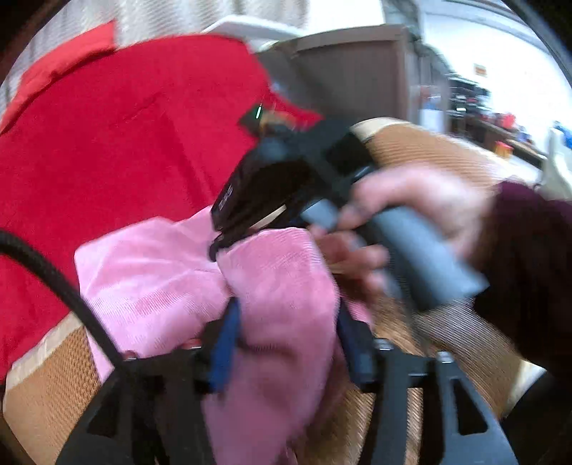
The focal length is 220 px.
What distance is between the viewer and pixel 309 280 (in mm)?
101

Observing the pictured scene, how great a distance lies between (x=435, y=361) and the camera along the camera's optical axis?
62 millimetres

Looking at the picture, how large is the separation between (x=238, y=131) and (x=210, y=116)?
0.076 meters

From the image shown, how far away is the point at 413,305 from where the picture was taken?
107mm

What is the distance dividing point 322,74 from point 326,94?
3.48 inches

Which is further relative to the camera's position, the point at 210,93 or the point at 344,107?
the point at 344,107

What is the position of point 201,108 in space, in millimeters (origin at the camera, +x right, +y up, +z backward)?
(-189, 313, -400)

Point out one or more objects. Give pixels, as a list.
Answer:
- woven straw mat (440, 157)
- garment (179, 283)
- red blanket (125, 125)

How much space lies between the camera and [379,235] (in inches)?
5.00

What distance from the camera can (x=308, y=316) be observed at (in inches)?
3.87

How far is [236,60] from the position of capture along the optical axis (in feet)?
1.468

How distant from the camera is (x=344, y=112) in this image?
2.273ft

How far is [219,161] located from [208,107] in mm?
152

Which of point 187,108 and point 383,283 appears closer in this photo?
point 383,283

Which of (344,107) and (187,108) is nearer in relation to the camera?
(187,108)

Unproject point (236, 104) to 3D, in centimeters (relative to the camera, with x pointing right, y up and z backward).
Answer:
(-11.9, 34.8, -44.7)

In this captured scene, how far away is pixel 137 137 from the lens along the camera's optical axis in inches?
13.20

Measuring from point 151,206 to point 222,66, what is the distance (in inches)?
16.65
